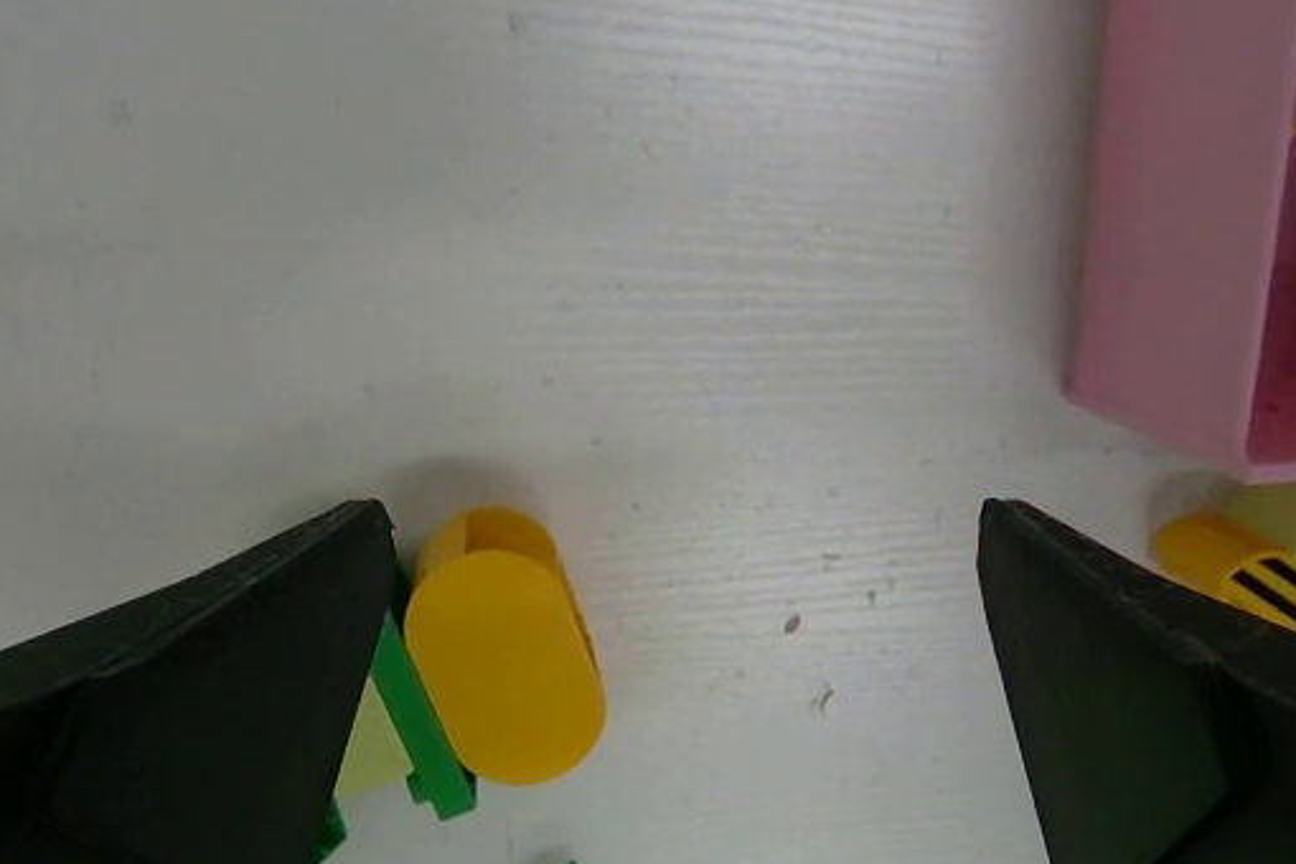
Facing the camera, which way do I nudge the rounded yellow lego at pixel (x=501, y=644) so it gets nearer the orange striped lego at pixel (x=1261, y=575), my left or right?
Left.

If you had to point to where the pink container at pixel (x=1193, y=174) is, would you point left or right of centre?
Right.

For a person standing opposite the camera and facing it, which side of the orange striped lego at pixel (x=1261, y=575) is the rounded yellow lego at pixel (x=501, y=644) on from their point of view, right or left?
Right.

